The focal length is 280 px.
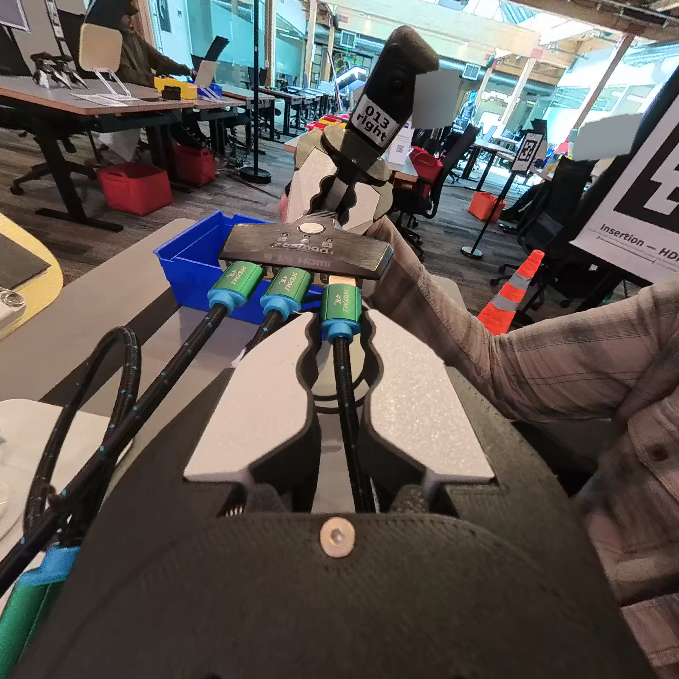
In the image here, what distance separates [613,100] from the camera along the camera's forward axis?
495.4 cm

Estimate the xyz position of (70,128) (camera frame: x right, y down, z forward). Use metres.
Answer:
(-1.658, -1.302, 1.758)

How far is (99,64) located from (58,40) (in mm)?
1116

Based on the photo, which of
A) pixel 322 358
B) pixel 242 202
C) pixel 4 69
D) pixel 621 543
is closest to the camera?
pixel 621 543

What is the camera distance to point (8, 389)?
337 millimetres

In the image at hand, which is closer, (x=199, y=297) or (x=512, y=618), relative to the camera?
(x=512, y=618)

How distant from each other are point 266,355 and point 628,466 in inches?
14.10

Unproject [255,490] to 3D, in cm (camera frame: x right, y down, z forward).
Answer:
(-1.7, 3.1, 5.9)

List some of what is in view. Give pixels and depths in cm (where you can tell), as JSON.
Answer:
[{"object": "black HDMI switch", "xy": [305, 253], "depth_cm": 15.4}, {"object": "blue bin", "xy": [191, 257]}, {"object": "green HDMI plug", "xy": [340, 303], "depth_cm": 13.2}, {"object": "plaid sleeve", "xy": [477, 352], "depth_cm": 36.8}]

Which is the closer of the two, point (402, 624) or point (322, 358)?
point (402, 624)

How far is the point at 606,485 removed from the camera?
0.289 metres

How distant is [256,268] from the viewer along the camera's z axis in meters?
0.145

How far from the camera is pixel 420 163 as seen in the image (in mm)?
2165

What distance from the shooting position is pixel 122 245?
6.273ft

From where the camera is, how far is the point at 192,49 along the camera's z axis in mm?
4714

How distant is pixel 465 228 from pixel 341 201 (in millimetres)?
4012

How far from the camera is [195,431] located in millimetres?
72

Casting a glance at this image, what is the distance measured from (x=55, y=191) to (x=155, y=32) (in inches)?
140.32
